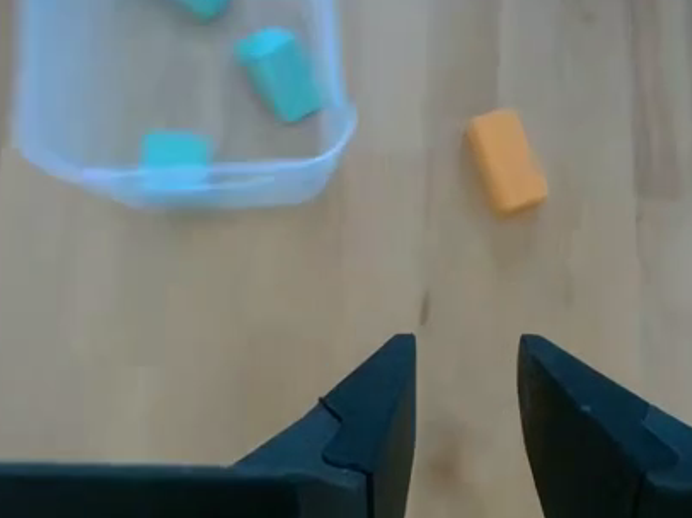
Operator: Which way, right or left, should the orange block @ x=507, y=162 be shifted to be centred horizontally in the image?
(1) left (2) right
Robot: (1) left
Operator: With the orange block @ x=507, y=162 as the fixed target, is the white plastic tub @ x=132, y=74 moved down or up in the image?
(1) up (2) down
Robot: (2) down
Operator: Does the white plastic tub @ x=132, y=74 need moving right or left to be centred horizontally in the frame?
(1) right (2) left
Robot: (1) right
